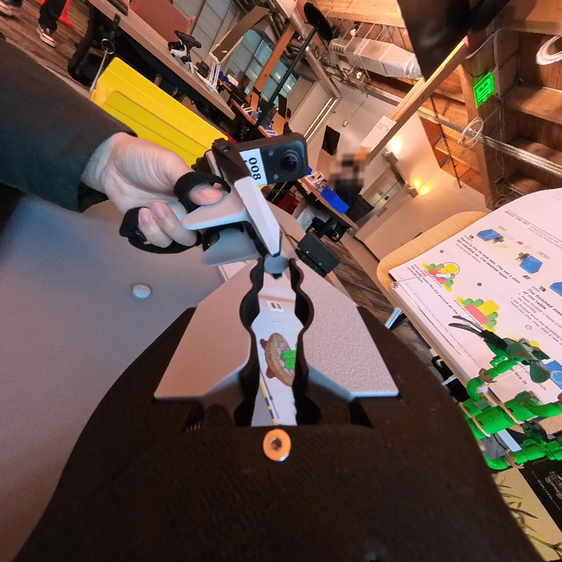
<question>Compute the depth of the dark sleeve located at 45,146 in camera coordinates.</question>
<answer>7.4 inches</answer>
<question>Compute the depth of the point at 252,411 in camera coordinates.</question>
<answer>9.1 inches</answer>
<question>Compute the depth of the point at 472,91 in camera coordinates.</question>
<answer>128.0 inches</answer>
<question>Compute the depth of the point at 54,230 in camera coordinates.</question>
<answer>9.0 inches</answer>
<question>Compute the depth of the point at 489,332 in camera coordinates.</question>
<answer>8.6 inches</answer>
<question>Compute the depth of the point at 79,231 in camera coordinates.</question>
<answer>9.7 inches</answer>
